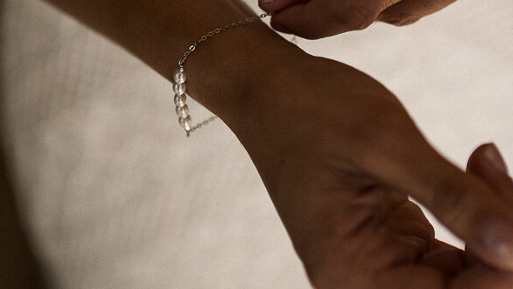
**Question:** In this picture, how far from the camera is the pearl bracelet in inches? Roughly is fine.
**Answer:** Depth: 24 inches.

